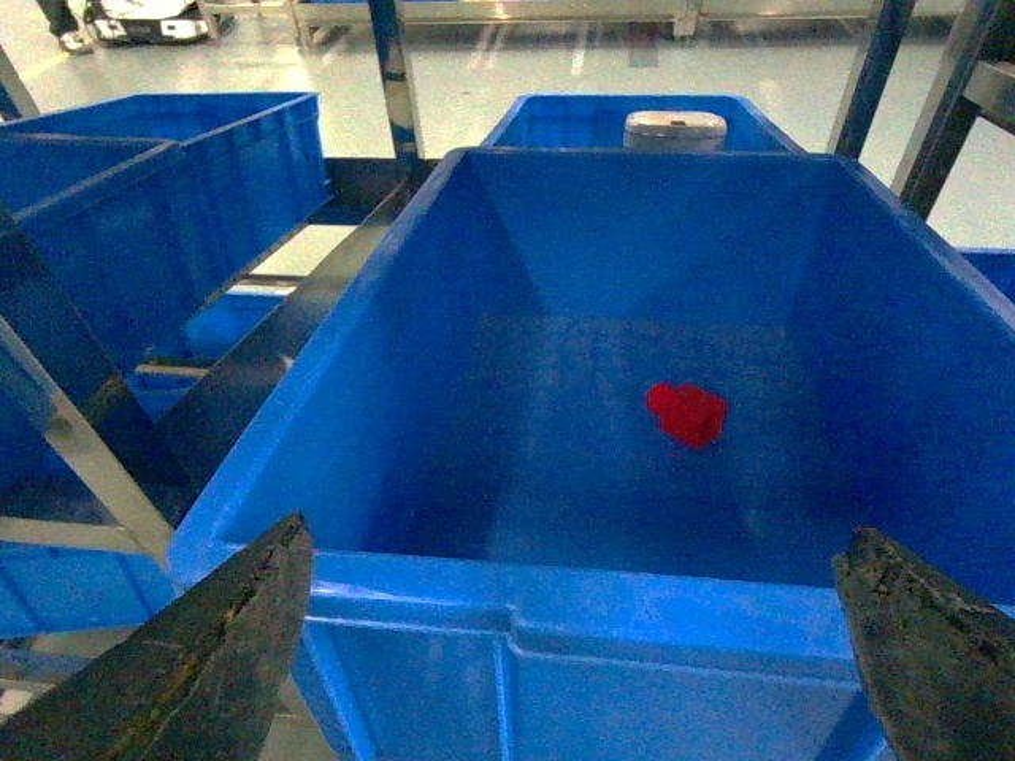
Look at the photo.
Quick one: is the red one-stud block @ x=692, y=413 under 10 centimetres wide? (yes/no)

Yes

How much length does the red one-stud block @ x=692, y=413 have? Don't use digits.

Six centimetres

